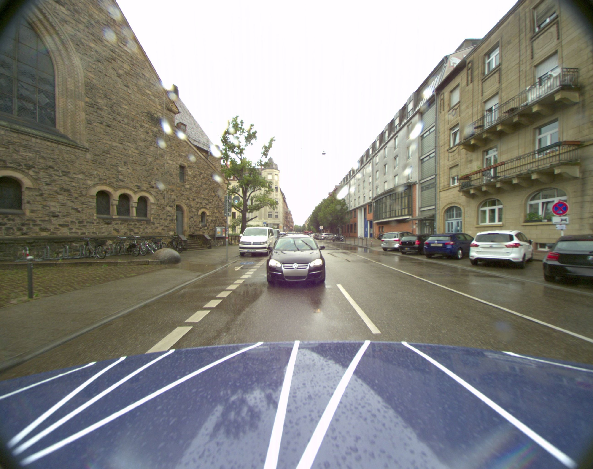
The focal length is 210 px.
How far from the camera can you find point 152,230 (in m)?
14.4

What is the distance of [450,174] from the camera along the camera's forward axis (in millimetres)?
19461

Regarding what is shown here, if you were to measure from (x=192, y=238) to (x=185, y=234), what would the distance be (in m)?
0.64

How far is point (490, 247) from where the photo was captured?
8.77 m

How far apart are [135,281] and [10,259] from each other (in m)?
7.19

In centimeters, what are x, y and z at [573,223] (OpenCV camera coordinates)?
(1382, -69, 1043)

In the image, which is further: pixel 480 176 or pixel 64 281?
pixel 480 176

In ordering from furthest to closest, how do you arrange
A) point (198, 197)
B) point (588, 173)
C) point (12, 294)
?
point (198, 197) → point (588, 173) → point (12, 294)

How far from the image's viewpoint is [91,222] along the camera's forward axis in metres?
11.4

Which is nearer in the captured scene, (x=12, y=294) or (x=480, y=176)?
(x=12, y=294)

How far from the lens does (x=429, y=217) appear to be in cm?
2165

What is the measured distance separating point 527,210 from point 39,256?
26.3 m

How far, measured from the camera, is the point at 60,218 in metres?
10.3

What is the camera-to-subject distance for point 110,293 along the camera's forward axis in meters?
5.64

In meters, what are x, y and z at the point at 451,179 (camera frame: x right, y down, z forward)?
(14.32, -5.36, 19.46)

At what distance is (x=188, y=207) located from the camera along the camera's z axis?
18118mm

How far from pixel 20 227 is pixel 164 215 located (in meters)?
6.46

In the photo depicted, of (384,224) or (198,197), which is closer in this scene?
(198,197)

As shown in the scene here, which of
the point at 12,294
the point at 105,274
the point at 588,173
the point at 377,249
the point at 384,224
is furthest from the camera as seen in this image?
the point at 384,224

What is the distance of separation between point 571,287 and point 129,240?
19.4 metres

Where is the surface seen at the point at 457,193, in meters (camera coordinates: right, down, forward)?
(14.25, -3.88, 18.60)

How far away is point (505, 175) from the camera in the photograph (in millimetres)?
13816

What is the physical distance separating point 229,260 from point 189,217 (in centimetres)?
867
